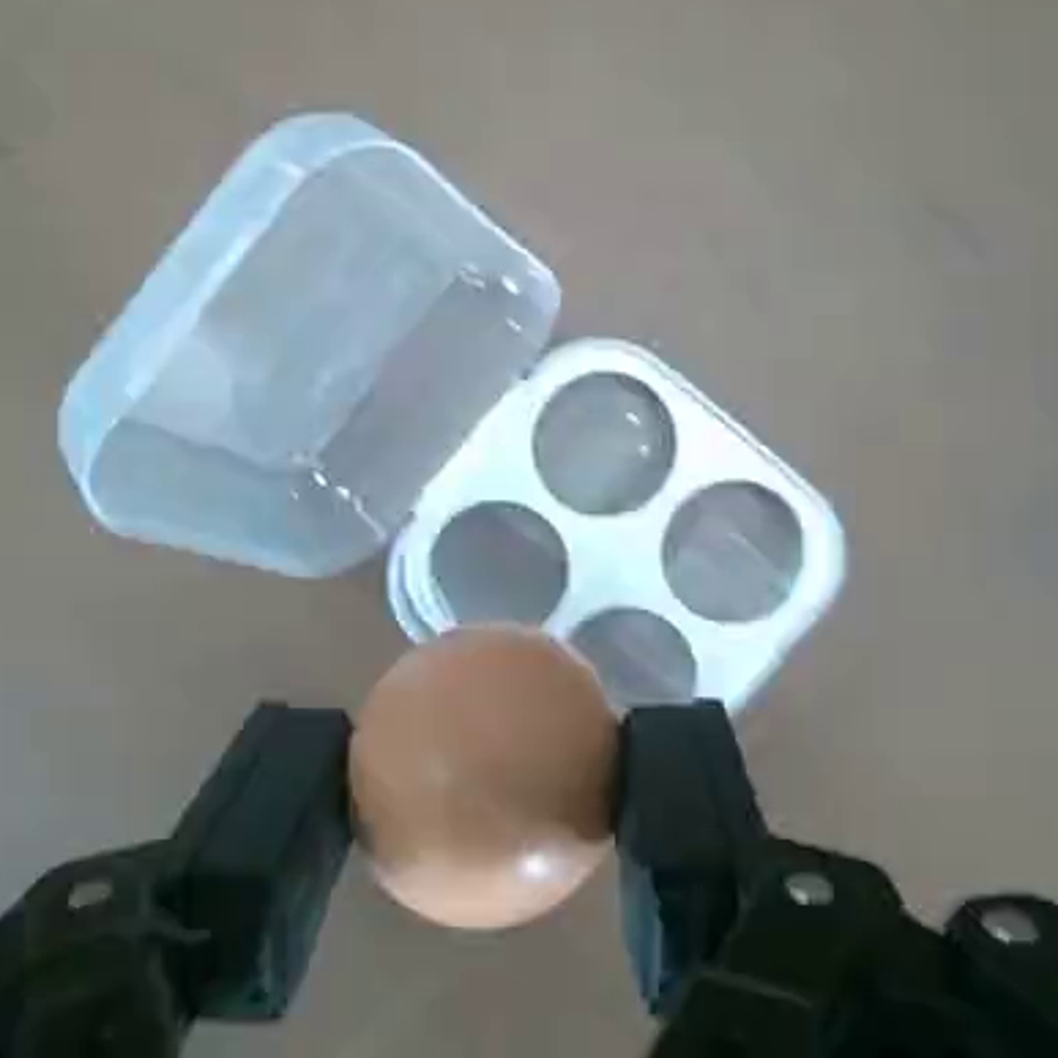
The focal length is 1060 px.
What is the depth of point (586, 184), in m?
0.32
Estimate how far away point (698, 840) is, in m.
0.11
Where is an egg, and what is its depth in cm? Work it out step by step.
Pixel: (485, 736)
Opposite edges: (483, 627), (483, 928)
Span in the image = 928 − 627 = 301 px
Actual span ≈ 3.7 cm
Depth = focal length × actual span / span in the image = 1060 × 3.7 / 301 = 13.0 cm
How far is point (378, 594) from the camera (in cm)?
32.6
